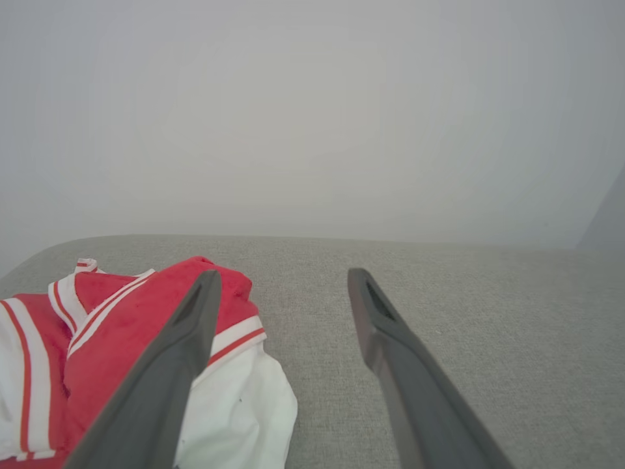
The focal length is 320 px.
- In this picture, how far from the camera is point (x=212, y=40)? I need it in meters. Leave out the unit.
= 0.446
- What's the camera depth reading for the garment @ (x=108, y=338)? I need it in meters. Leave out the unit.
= 0.197
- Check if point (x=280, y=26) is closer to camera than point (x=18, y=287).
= No.
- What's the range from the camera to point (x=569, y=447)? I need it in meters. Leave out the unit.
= 0.213
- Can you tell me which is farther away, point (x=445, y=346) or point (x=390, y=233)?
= point (x=390, y=233)
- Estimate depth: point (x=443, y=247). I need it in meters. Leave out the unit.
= 0.431
